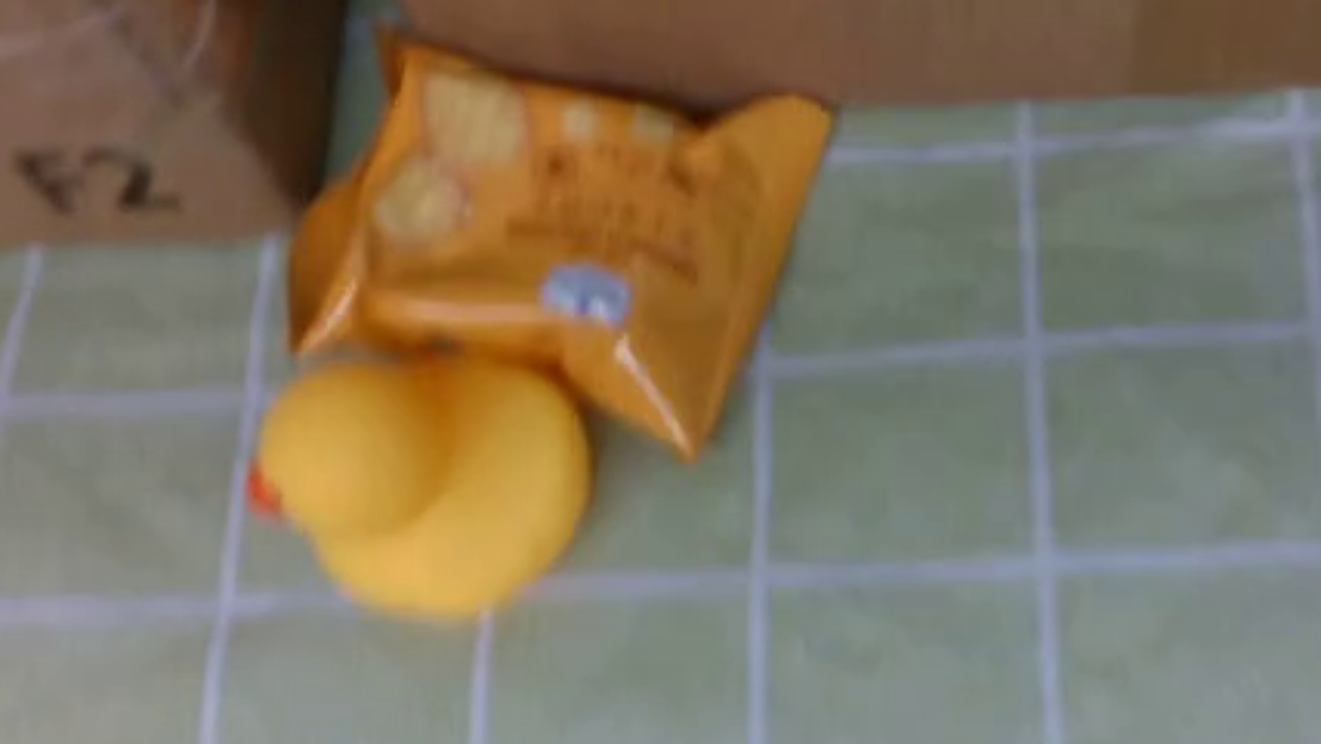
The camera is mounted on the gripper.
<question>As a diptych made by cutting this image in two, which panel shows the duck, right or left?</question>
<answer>left</answer>
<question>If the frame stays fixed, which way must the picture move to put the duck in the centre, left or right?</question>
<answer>right</answer>
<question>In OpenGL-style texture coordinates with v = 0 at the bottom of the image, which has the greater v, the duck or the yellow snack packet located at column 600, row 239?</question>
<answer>the yellow snack packet</answer>
